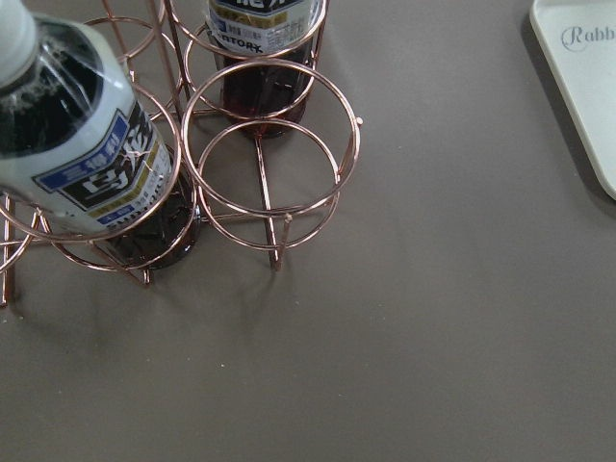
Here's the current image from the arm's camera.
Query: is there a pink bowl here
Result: Nope
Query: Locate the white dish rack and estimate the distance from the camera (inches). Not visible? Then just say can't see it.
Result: can't see it
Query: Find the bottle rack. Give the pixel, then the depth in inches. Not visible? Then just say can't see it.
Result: (261, 164), 13 inches
